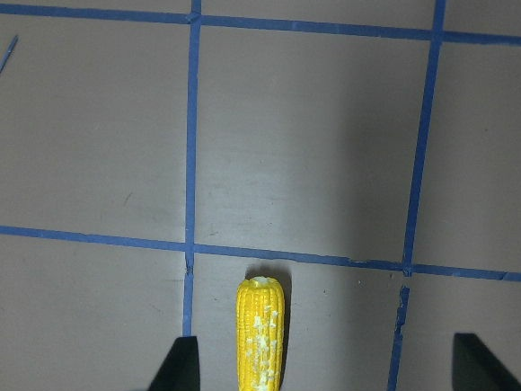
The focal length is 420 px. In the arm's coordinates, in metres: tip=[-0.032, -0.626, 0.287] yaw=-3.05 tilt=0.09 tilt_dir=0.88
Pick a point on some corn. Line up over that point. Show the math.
Corn: pixel (260, 293)
Spot straight below the gripper: (318, 205)
Offset right in the picture ≈ -0.057 m
Offset up in the picture ≈ -0.081 m
Picture right, in the arm's axes = (cos(yaw), sin(yaw)) = (cos(-3.05), sin(-3.05)) = (-0.996, -0.091)
Picture up, in the arm's axes = (-sin(yaw), cos(yaw)) = (0.091, -0.996)
Move = offset right × picture right + offset up × picture up = -0.057 × (-0.996, -0.091) + (-0.081) × (0.091, -0.996) = (0.049, 0.086) m
Goal = tip + move = (-0.032, -0.626) + (0.049, 0.086) = (0.017, -0.540) m
Length of the move = √(0.049² + 0.086²) = 0.099 m
Lined up already (within 0.02 m)? 0.099 ≥ 0.02, so no
